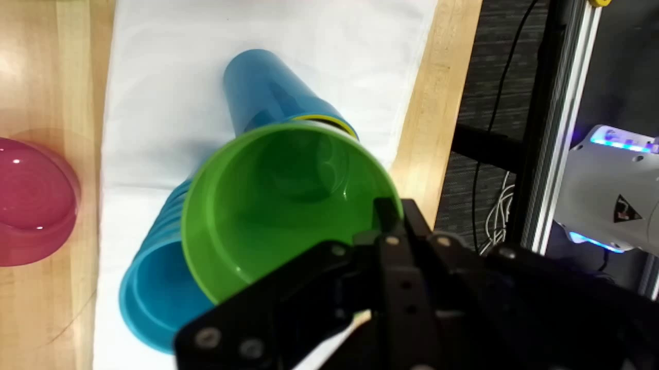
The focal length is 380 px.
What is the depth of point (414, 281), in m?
0.098
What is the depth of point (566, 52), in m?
0.520
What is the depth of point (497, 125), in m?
1.586
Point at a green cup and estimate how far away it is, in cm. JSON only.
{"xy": [247, 215], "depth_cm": 22.9}
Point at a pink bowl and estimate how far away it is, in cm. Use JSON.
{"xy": [36, 206], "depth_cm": 37.6}
